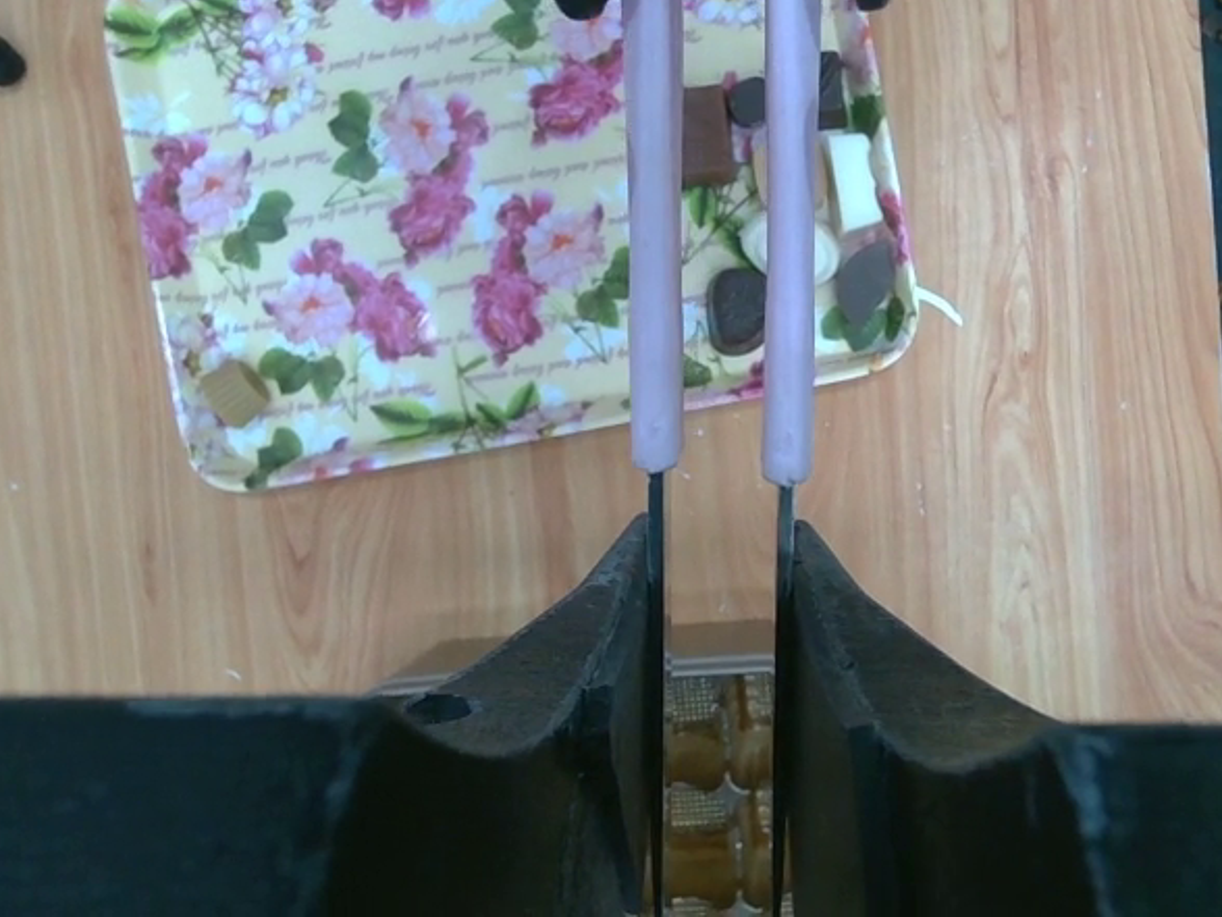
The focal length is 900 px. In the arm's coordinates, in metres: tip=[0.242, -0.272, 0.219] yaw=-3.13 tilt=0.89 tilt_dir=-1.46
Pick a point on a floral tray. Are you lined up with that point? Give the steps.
Floral tray: at (368, 96)
Going straight down, the gripper lands at: (789, 468)
Gap right in the picture ≈ -0.169 m
Gap up in the picture ≈ 0.147 m
Picture right, in the arm's axes = (cos(yaw), sin(yaw)) = (cos(-3.13), sin(-3.13)) = (-1.000, -0.012)
Picture up, in the arm's axes = (-sin(yaw), cos(yaw)) = (0.012, -1.000)
Move = gap right × picture right + gap up × picture up = -0.169 × (-1.000, -0.012) + 0.147 × (0.012, -1.000) = (0.171, -0.145) m
Goal = tip + move = (0.242, -0.272) + (0.171, -0.145) = (0.413, -0.417) m
Distance to move = √(0.171² + (-0.145)²) = 0.224 m
Lined up (within 0.02 m)? 0.224 ≥ 0.02, so no
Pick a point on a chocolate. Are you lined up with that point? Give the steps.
Chocolate: at (736, 292)
Going straight down, the gripper lands at: (789, 468)
Gap right in the picture ≈ -0.019 m
Gap up in the picture ≈ 0.066 m
Picture right, in the arm's axes = (cos(yaw), sin(yaw)) = (cos(-3.13), sin(-3.13)) = (-1.000, -0.012)
Picture up, in the arm's axes = (-sin(yaw), cos(yaw)) = (0.012, -1.000)
Move = gap right × picture right + gap up × picture up = -0.019 × (-1.000, -0.012) + 0.066 × (0.012, -1.000) = (0.020, -0.066) m
Goal = tip + move = (0.242, -0.272) + (0.020, -0.066) = (0.262, -0.338) m
Distance to move = √(0.020² + (-0.066)²) = 0.069 m
Lined up (within 0.02 m)? 0.069 ≥ 0.02, so no
